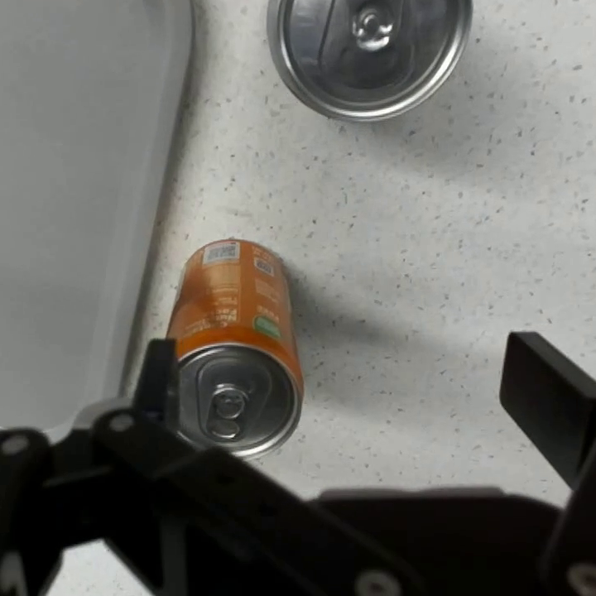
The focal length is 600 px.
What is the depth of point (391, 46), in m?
0.169
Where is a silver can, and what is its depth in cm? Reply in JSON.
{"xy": [367, 52], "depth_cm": 17.0}
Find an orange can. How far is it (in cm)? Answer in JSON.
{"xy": [231, 319], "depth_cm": 22.7}
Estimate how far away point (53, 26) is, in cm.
26.3
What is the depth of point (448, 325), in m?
0.326
